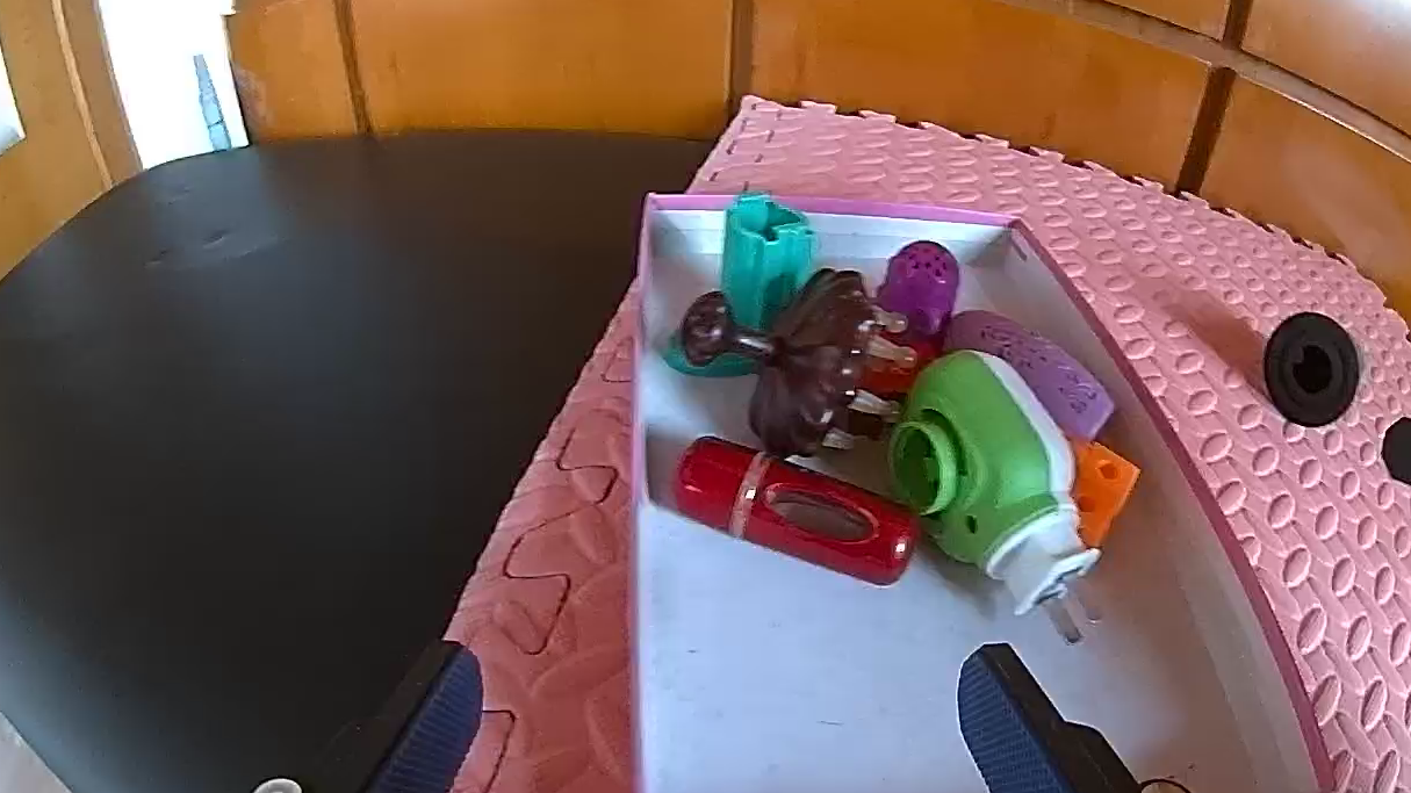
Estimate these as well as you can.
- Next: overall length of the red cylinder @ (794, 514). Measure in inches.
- Around 2.8 inches
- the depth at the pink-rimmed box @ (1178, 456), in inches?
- Around 8.4 inches
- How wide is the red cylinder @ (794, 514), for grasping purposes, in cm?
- Around 2.5 centimetres
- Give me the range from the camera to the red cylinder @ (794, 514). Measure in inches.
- Around 7.8 inches
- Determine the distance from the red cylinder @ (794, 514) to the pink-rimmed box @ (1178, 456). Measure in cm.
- Around 14.2 centimetres
